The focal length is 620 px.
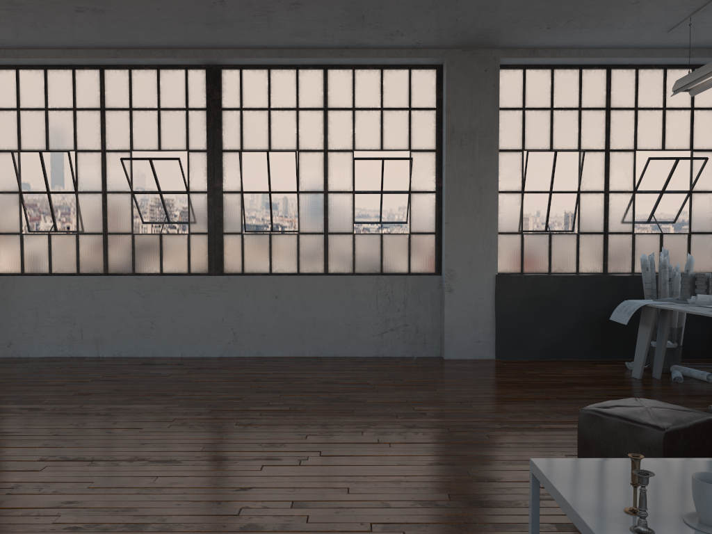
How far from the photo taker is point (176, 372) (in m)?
5.88

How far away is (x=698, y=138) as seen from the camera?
6732 millimetres

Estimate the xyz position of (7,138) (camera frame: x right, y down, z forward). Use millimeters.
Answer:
(-3799, -1596, 6729)

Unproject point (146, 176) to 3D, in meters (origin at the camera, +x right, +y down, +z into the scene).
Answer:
(-2.24, -1.15, 6.59)

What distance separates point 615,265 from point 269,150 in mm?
3979

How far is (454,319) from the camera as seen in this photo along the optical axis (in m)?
6.56

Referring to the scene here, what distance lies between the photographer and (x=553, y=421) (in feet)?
13.5

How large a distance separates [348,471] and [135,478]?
1.06 m

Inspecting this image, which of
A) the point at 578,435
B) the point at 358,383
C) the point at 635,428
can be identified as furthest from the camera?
the point at 358,383

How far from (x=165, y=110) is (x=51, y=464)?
449 centimetres

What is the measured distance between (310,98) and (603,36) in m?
3.03

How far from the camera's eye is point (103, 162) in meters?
6.71

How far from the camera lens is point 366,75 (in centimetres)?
670

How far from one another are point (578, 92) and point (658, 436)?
5.08m

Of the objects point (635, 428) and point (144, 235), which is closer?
point (635, 428)

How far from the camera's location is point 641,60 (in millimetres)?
6511

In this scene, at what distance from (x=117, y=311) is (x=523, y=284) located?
4.40m

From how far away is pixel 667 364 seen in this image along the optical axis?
5779mm

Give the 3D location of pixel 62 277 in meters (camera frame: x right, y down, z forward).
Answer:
(-3.20, -0.07, 6.72)

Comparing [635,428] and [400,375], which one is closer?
[635,428]

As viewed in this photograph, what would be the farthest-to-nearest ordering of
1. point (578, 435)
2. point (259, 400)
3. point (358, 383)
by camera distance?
point (358, 383) > point (259, 400) > point (578, 435)

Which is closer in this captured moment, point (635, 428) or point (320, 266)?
point (635, 428)

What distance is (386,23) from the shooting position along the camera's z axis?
5721mm
